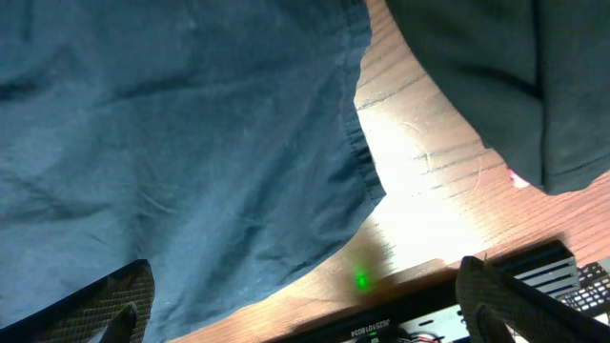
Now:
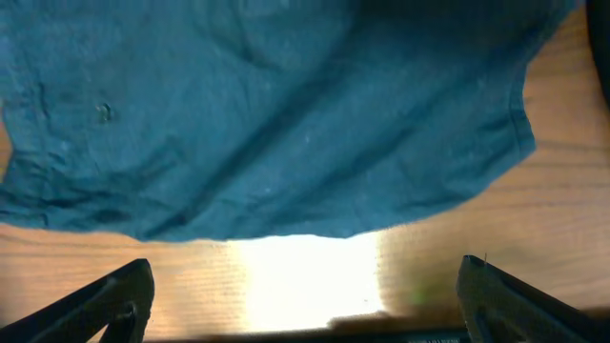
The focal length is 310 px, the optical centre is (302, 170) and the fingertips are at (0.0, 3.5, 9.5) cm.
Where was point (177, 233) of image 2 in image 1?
out of view
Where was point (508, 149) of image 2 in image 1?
[361, 198]
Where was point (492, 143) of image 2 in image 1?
[346, 193]
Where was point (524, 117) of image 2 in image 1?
[368, 158]
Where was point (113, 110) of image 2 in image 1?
out of view
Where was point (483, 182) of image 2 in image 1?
[352, 228]
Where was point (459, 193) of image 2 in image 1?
[338, 239]
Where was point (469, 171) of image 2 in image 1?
[335, 221]
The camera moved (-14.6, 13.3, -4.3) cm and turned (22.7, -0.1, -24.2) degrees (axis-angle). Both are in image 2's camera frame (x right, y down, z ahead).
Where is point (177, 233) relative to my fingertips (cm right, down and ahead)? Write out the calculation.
Match in image 1: out of view, so can't triangulate
Depth by eye ≈ 26.6 cm
Right of the camera = (x - centre x) * depth / focal length = (177 - 302) * 26.6 / 310 = -10.7 cm
Down from the camera = (y - centre y) * depth / focal length = (233 - 170) * 26.6 / 310 = 5.4 cm
From the fingertips = (right, down, depth) - fingertips = (-10.7, 5.4, 26.6) - (0.0, 3.5, 9.5) = (-10.7, 1.9, 17.1) cm
Between the fingers? no
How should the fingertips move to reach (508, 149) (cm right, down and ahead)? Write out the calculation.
Match in image 1: (361, 198)
Lens distortion: small
With the camera's turn undone = (361, 198) rotated by (-22.7, 0.1, 24.2) degrees = (323, 357)
Shift in y = 357 - 149 = 208 px
Pixels from centre = 357 - 170 = 187 px
Depth = (focal length * move down - pixels from centre * move ahead) / shift = (310 * 13.3 - 187 * (-4.3)) / 208 = (4123 - (-804.1)) / 208 = 4927.1 / 208 = 23.7 cm
Right of the camera ≈ 15.9 cm
Down from the camera ≈ -1.6 cm
From the fingertips = (right, down, depth) - fingertips = (15.9, -1.6, 23.7) - (0.0, 3.5, 9.5) = (15.9, -5.1, 14.2) cm
Between the fingers? no
